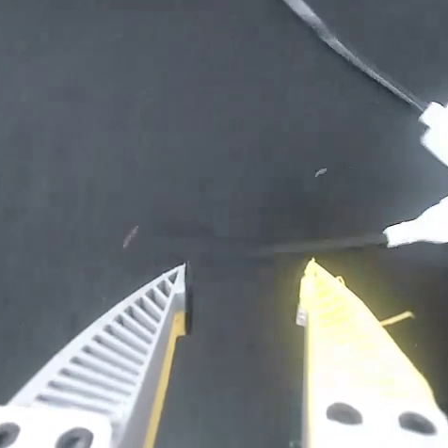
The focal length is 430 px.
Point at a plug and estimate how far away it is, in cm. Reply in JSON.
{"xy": [445, 222], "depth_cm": 20.9}
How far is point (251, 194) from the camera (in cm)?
21.6
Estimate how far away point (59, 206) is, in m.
0.210
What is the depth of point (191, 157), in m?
0.218
